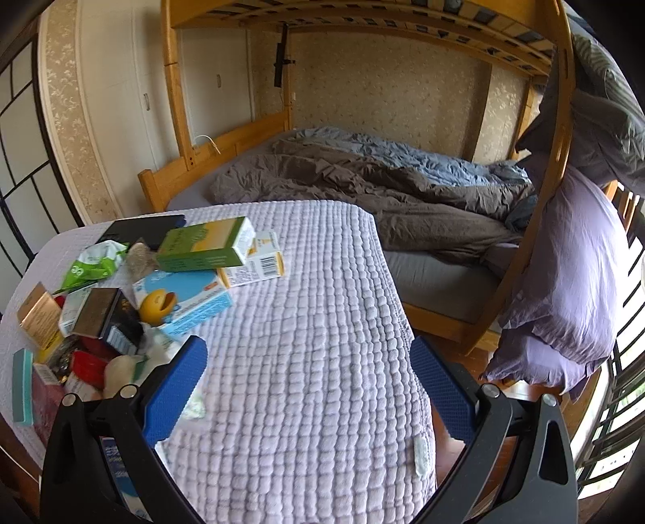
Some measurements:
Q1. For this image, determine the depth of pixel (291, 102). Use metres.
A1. 1.863 m

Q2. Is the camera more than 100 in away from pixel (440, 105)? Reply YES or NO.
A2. NO

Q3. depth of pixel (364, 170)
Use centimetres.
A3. 118.2 cm

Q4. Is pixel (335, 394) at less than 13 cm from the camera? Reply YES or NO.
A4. NO

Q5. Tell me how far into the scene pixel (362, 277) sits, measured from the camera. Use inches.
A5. 9.9 in

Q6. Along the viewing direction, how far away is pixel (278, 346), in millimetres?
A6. 199 mm

